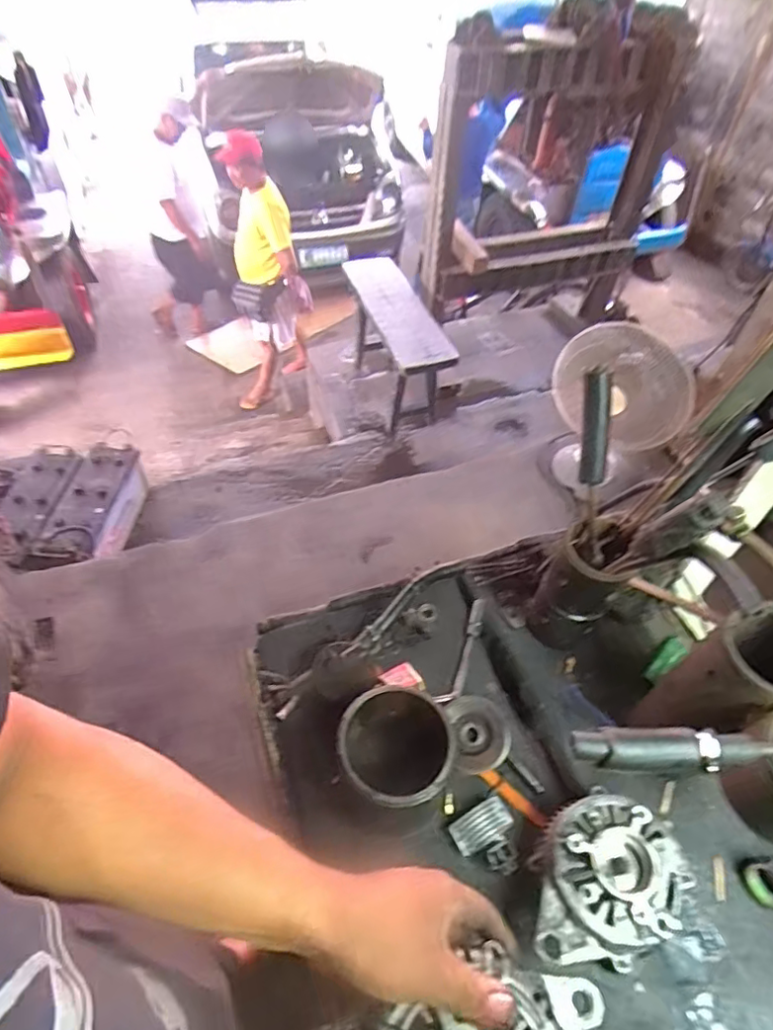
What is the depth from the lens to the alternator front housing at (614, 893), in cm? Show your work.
Opposite edges: (615, 795), (617, 972)
Actual span across the view ≈ 16.2 cm
Span in the image = √((617 − 615)² + (972 − 795)²) = 177 px
Focal length ≈ 570 px
Depth = focal length × actual span ÷ span in the image = 570 × 16.2 ÷ 177 = 52.2 cm
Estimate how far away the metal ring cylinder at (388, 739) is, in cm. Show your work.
Opposite edges: (395, 686), (395, 809)
Actual span across the view ≈ 12.6 cm
Span in the image = 809 − 686 = 123 px
Depth = focal length × actual span ÷ span in the image = 570 × 12.6 ÷ 123 = 58.4 cm
